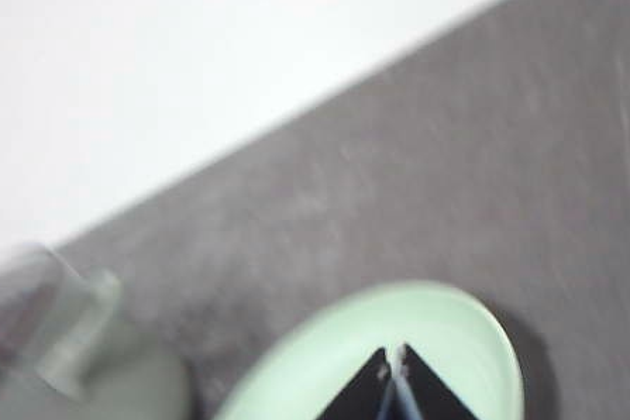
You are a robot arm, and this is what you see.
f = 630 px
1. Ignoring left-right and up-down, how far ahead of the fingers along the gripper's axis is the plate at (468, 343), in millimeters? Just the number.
190
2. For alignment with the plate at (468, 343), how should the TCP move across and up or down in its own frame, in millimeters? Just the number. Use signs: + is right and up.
[39, -100]
